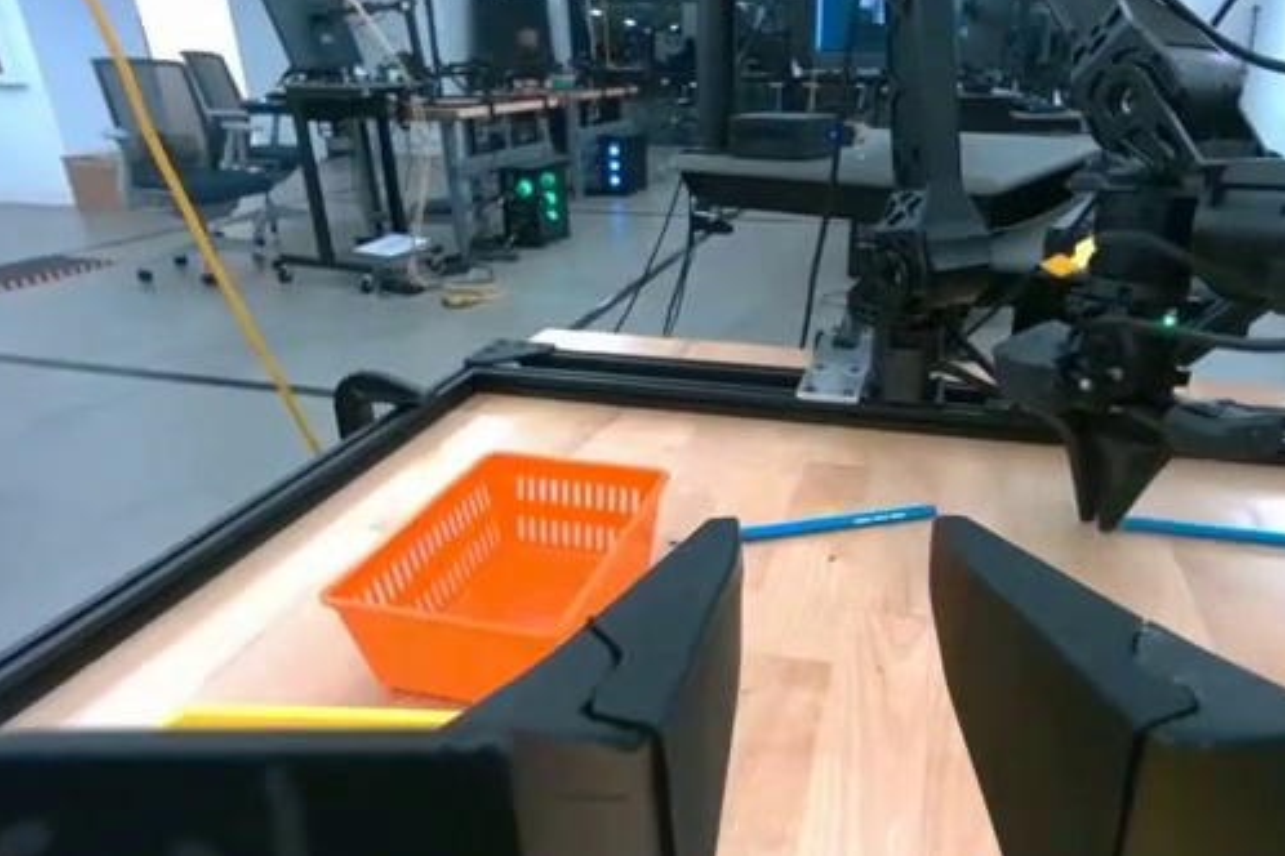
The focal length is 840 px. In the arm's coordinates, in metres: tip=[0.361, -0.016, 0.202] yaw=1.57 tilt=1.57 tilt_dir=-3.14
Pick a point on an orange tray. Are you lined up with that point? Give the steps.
Orange tray: pixel (522, 550)
Spot straight below the gripper: below the image
Offset right in the image ≈ -0.151 m
Offset up in the image ≈ 0.335 m
Image right, in the arm's axes = (cos(yaw), sin(yaw)) = (cos(1.57), sin(1.57)) = (0.001, 1.000)
Image up, in the arm's axes = (-sin(yaw), cos(yaw)) = (-1.000, 0.001)
Move = offset right × image right + offset up × image up = -0.151 × (0.001, 1.000) + 0.335 × (-1.000, 0.001) = (-0.335, -0.151) m
New position = tip + move = (0.361, -0.016) + (-0.335, -0.151) = (0.026, -0.167) m
Length of the move = √((-0.335)² + (-0.151)²) = 0.367 m
Lined up (within 0.02 m)? 0.367 ≥ 0.02, so no
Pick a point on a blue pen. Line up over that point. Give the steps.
Blue pen: pixel (821, 524)
Spot straight below the gripper: below the image
Offset right in the image ≈ 0.026 m
Offset up in the image ≈ 0.368 m
Image right, in the arm's axes = (cos(yaw), sin(yaw)) = (cos(1.57), sin(1.57)) = (0.001, 1.000)
Image up, in the arm's axes = (-sin(yaw), cos(yaw)) = (-1.000, 0.001)
Move = offset right × image right + offset up × image up = 0.026 × (0.001, 1.000) + 0.368 × (-1.000, 0.001) = (-0.368, 0.026) m
New position = tip + move = (0.361, -0.016) + (-0.368, 0.026) = (-0.007, 0.010) m
Length of the move = √((-0.368)² + 0.026²) = 0.369 m
Already lined up (within 0.02 m)? 0.369 ≥ 0.02, so no
